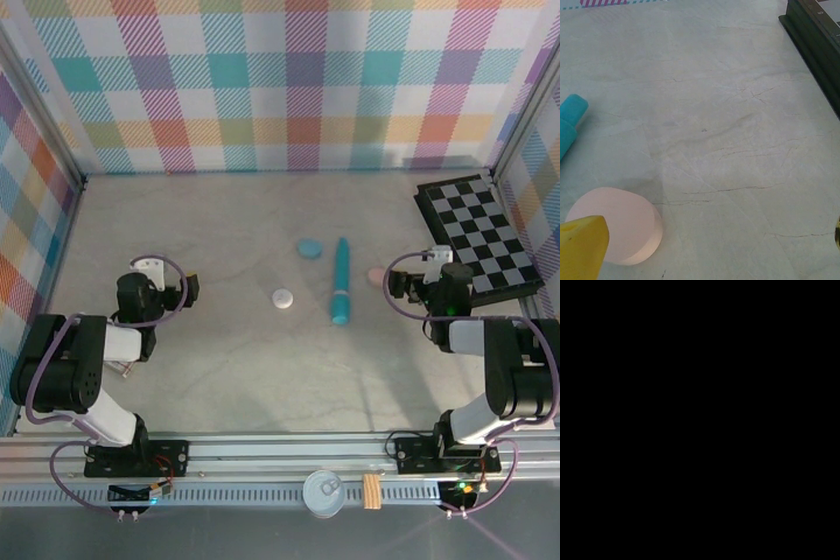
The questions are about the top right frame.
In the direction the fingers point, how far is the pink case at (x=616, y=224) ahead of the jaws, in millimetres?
about 33 mm

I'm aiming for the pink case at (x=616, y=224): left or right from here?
left

